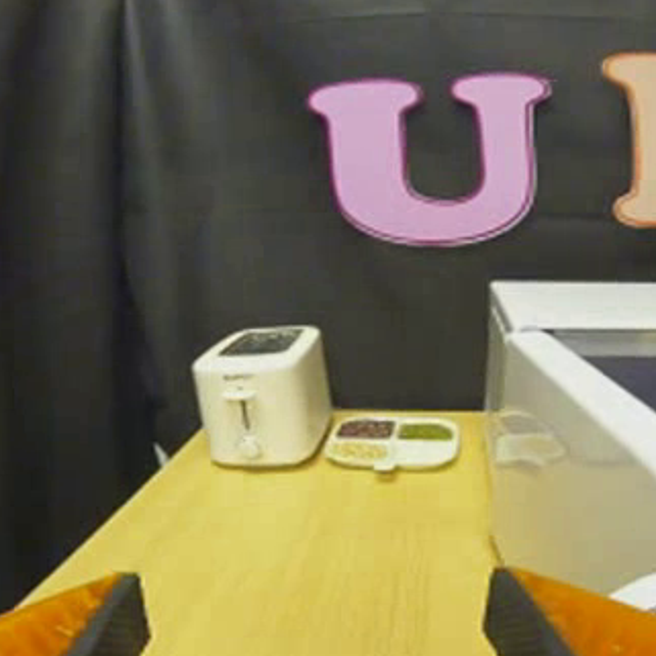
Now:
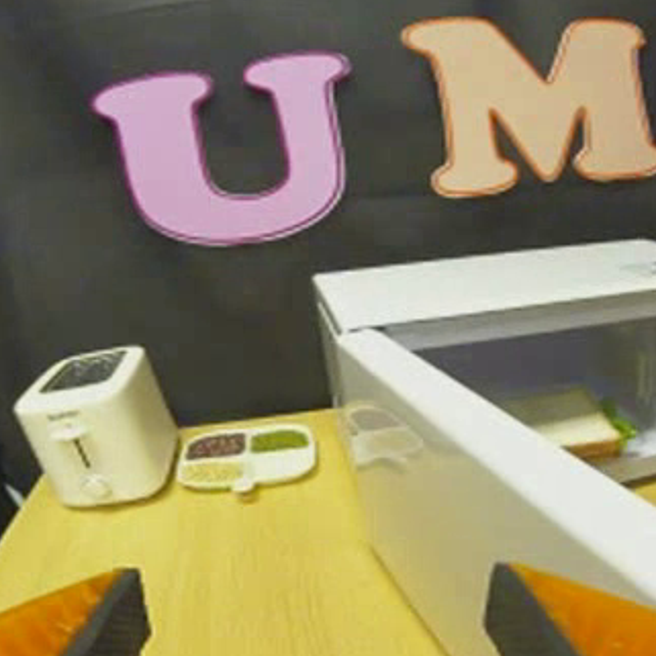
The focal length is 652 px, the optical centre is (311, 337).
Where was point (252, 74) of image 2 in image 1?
[459, 88]
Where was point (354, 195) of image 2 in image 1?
[541, 213]
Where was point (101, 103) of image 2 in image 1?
[315, 100]
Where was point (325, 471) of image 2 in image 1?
[464, 464]
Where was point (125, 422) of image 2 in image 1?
[292, 391]
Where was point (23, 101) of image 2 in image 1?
[242, 90]
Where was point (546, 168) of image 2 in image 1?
out of view
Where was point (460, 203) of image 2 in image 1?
[639, 232]
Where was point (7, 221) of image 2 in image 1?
[212, 198]
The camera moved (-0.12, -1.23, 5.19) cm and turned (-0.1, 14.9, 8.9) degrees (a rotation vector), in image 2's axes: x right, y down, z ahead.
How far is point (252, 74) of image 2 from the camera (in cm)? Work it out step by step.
Same point in image 1: (459, 88)
Lens distortion: too large to triangulate
Estimated depth ~ 74.1 cm
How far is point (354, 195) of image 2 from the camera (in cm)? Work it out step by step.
Same point in image 1: (541, 213)
Lens distortion: too large to triangulate
Estimated depth ~ 80.3 cm
